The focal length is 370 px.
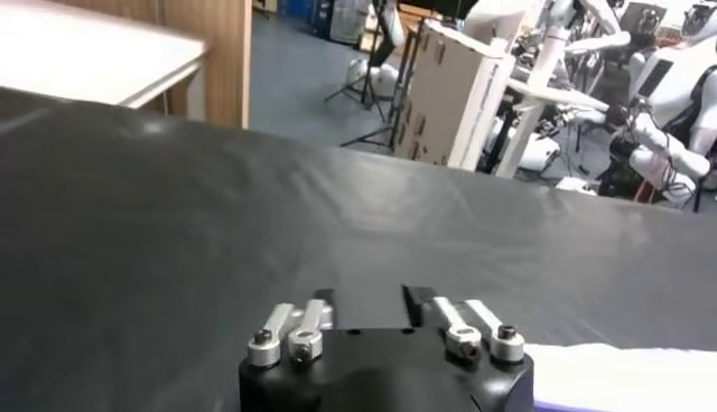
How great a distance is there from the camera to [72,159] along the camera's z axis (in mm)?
367

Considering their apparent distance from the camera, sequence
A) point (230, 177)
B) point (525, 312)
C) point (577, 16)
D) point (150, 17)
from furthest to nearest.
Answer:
point (577, 16) → point (150, 17) → point (230, 177) → point (525, 312)

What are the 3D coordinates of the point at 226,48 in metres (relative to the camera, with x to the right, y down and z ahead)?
(-0.336, -0.402, 0.929)

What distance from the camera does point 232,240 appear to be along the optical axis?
31.9 centimetres

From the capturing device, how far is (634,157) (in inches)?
69.65

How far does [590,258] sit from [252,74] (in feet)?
11.64

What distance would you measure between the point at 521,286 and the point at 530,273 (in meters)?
0.03

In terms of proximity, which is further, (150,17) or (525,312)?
(150,17)

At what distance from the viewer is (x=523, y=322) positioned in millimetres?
309

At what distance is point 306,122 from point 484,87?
1803 millimetres

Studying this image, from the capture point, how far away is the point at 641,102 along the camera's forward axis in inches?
56.33

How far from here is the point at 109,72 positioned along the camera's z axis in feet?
2.03

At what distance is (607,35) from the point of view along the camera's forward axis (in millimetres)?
2292

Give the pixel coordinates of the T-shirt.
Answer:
(627,374)

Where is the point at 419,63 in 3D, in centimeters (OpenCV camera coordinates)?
(28.7, -68.1, 173.9)

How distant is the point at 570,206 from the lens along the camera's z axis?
1.722ft

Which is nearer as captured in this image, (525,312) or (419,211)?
(525,312)

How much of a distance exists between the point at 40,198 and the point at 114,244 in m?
0.09
